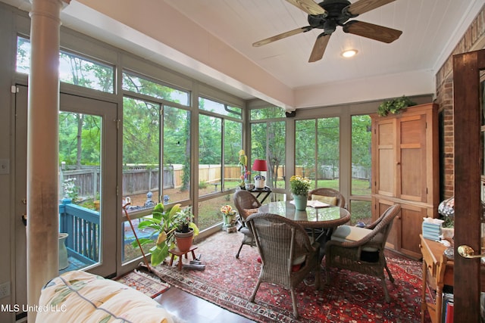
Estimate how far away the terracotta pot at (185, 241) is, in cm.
289.8
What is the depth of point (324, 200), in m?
3.619
